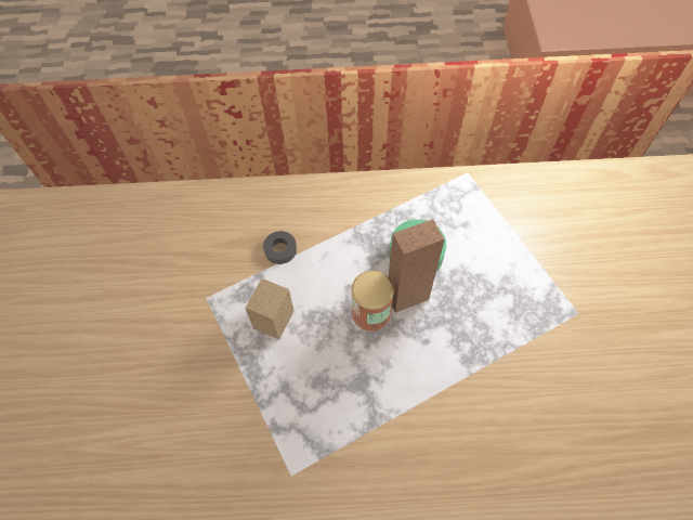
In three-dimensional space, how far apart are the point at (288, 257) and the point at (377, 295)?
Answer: about 228 mm
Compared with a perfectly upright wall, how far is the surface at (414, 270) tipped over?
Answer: about 0°
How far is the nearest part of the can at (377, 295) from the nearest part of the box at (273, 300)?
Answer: about 109 mm
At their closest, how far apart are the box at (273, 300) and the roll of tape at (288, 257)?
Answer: about 80 mm
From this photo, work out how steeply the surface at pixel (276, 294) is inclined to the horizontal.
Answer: about 0°
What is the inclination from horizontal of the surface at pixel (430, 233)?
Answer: about 0°
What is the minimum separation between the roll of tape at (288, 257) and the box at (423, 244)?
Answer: about 198 mm
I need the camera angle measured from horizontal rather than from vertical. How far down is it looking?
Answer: about 62°
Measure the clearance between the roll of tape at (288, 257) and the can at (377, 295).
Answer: about 156 mm
